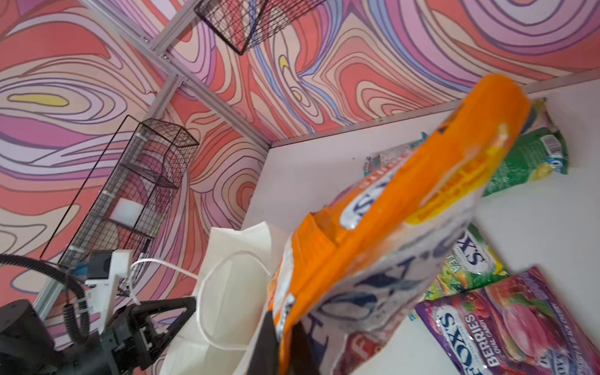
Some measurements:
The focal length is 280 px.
I want to know how far the orange packet at (410, 198) is from the camera. [mm] Digits only.
Answer:
81
If I'm looking through this camera, how far away is the spot at (212, 314)? [mm] Digits only.
Answer:
406
Which has the larger depth value, the spot at (285, 27) or the spot at (289, 327)?
Answer:
spot at (285, 27)
Is the spot at (324, 36) at less than 300 millimetres from the camera? (yes/no)
Answer:
no
